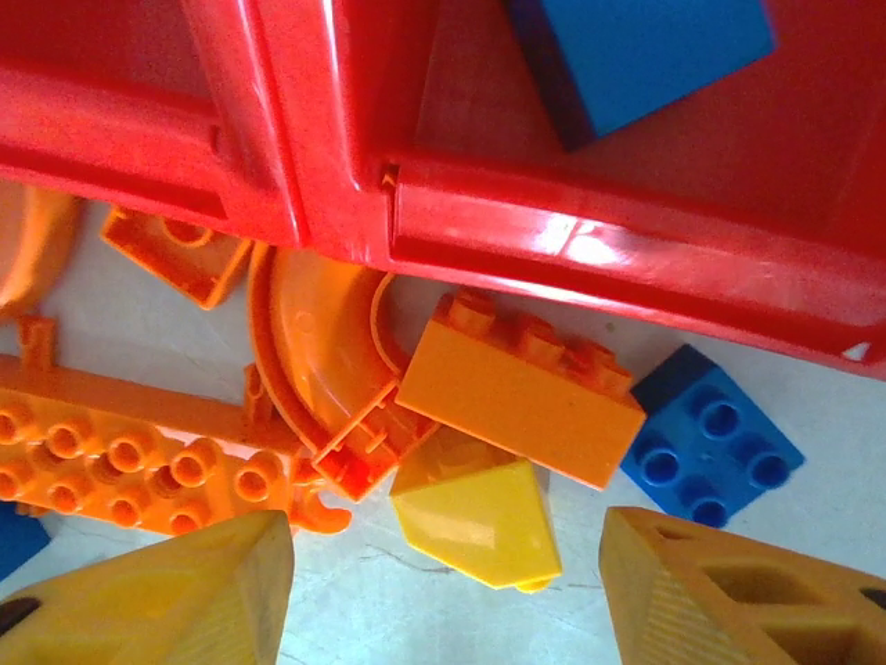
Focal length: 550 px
Question: Which is nearer the left edge of the frame, the yellow sloped plastic brick located at (478, 506) or the blue plastic brick located at (637, 49)?
[1] the blue plastic brick [2] the yellow sloped plastic brick
Answer: [2] the yellow sloped plastic brick

Question: If a printer prints this photo starting from its bottom edge, which of the blue plastic brick located at (637, 49) or the yellow sloped plastic brick located at (478, 506) gets printed first?
[1] the yellow sloped plastic brick [2] the blue plastic brick
Answer: [1] the yellow sloped plastic brick

